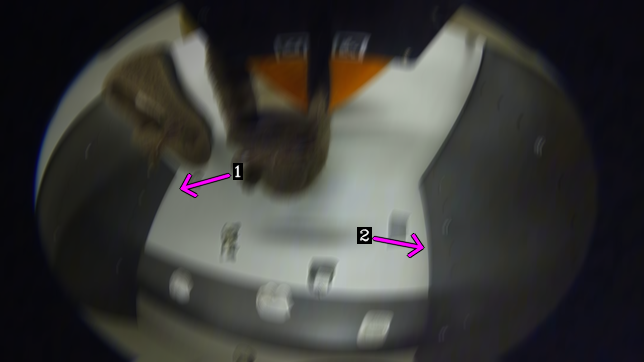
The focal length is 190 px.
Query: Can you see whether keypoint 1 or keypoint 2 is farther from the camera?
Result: The farther one is keypoint 1.
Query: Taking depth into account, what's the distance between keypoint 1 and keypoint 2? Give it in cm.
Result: 44.0 cm or so.
